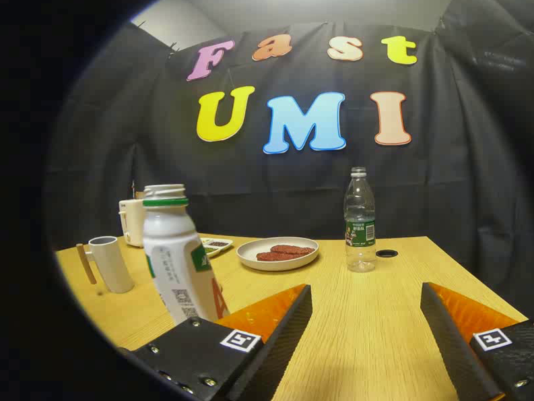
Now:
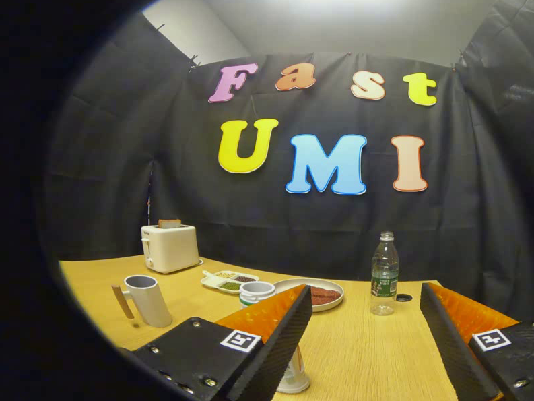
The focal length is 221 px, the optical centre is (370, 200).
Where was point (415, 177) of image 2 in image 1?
[397, 130]
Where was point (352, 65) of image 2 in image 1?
[329, 32]
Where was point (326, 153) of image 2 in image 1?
[304, 111]
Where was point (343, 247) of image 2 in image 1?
[325, 207]
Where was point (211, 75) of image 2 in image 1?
[189, 56]
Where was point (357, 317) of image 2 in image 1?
[332, 274]
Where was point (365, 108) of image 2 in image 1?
[343, 68]
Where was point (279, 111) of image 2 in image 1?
[255, 79]
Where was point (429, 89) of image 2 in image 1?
[408, 50]
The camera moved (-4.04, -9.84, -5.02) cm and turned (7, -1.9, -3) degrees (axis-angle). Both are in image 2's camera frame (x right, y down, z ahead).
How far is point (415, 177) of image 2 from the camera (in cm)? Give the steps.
Same point in image 1: (397, 130)
Lens distortion: too large to triangulate
Estimated depth ~ 94.6 cm
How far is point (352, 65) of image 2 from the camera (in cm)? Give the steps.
Same point in image 1: (329, 32)
Lens distortion: too large to triangulate
Estimated depth ~ 103.6 cm
